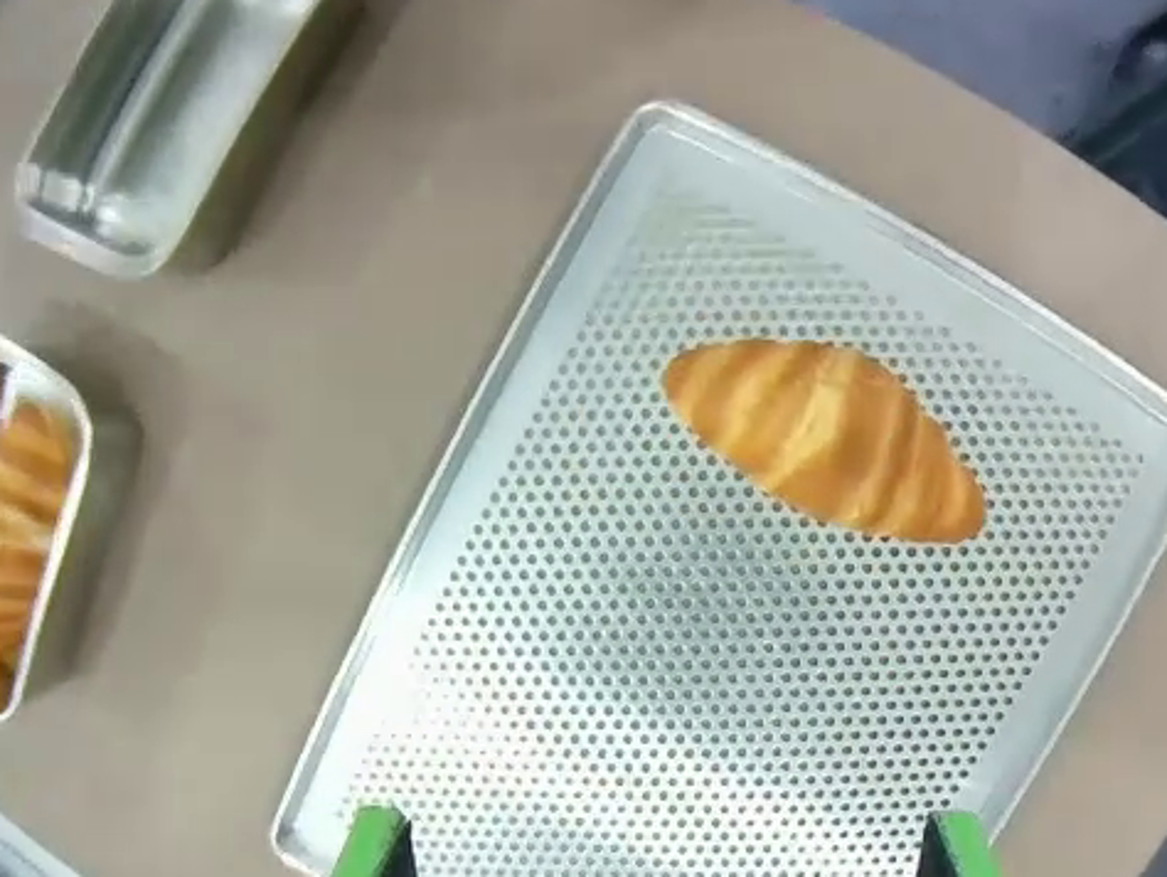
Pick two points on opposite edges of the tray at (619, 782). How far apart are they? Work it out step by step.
Actual span ≈ 30.8 cm
Edges: (440, 460), (1029, 780)
Span in the image = sqrt((1029 - 440)^2 + (780 - 460)^2) = 670 px
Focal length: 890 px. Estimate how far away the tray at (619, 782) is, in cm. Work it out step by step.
Distance from the camera = focal length * actual span / span in the image = 890 * 30.8 / 670 = 40.9 cm
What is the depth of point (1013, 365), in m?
0.38
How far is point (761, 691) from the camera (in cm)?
39.9
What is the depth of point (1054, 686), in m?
0.39
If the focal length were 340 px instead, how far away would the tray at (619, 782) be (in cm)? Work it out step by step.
Distance from the camera = focal length * actual span / span in the image = 340 * 30.8 / 670 = 15.6 cm
